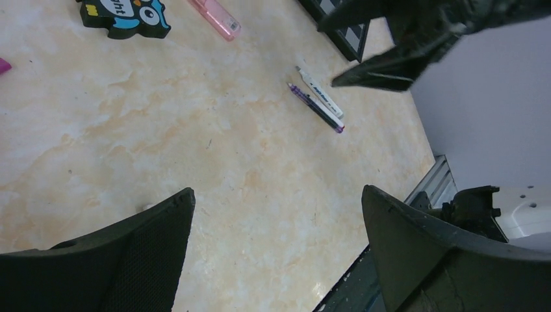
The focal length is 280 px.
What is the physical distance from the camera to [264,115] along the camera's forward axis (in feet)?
1.152

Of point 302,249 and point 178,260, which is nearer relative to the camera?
point 178,260

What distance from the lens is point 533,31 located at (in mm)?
561

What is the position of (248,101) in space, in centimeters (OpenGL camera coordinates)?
(-3.8, 6.5, -33.8)

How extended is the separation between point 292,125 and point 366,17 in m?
0.154

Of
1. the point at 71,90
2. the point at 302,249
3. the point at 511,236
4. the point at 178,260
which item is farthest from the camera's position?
the point at 511,236

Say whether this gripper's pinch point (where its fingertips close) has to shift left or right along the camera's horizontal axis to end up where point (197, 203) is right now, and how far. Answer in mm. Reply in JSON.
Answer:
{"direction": "left", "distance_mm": 79}

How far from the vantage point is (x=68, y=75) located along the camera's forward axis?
0.220m

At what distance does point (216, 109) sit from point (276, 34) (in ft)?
0.552

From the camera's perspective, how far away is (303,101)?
0.405 m

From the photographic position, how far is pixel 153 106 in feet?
0.851

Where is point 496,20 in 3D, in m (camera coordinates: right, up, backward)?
(0.192, 0.120, -0.245)

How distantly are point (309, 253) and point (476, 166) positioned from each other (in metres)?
0.593

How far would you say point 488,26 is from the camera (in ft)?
0.816

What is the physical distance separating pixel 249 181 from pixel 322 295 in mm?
176

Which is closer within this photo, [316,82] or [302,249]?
[302,249]

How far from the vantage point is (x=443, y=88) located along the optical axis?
2.277ft

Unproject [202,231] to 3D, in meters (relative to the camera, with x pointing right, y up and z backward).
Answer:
(-0.074, -0.072, -0.266)

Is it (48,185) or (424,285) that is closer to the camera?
(424,285)

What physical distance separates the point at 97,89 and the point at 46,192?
0.090m

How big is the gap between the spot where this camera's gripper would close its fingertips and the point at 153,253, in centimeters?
6.9

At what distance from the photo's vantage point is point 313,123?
0.412m

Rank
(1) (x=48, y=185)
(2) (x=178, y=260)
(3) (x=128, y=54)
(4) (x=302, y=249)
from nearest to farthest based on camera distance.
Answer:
(2) (x=178, y=260), (1) (x=48, y=185), (3) (x=128, y=54), (4) (x=302, y=249)

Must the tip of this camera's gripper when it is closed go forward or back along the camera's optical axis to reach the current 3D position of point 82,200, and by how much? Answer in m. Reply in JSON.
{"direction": "forward", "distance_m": 0.060}

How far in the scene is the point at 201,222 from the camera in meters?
0.268

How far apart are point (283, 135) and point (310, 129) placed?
5.6cm

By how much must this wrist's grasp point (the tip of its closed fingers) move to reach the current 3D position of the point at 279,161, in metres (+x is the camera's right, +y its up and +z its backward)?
(0.000, 0.012, -0.202)
